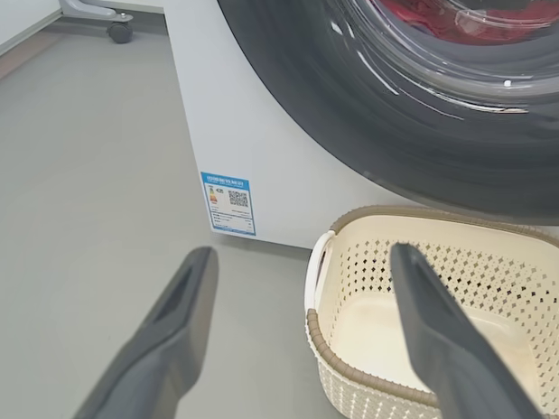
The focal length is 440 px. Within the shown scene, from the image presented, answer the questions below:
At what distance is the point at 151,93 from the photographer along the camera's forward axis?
2.996 feet

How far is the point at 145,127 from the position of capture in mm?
832

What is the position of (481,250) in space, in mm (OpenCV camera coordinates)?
(232, 47, 494)

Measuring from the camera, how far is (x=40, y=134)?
0.812 m

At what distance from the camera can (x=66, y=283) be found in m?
0.585

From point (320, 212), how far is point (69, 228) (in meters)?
0.369

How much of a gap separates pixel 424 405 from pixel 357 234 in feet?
0.669

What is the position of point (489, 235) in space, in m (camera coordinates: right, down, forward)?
(0.235, 0.028, 0.479)

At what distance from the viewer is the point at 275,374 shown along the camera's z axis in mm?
500

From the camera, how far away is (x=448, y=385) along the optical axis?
0.081 m

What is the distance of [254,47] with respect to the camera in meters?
0.396

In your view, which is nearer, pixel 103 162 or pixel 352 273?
pixel 352 273

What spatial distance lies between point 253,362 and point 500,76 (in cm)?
39.4

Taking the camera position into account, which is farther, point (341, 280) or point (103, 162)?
point (103, 162)

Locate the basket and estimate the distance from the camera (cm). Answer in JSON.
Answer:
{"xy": [505, 279], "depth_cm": 50.5}

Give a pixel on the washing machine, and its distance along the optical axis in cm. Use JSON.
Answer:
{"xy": [224, 117], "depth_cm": 49.4}

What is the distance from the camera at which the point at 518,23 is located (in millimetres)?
382

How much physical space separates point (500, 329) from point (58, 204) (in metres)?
0.649

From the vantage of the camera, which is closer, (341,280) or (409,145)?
(409,145)
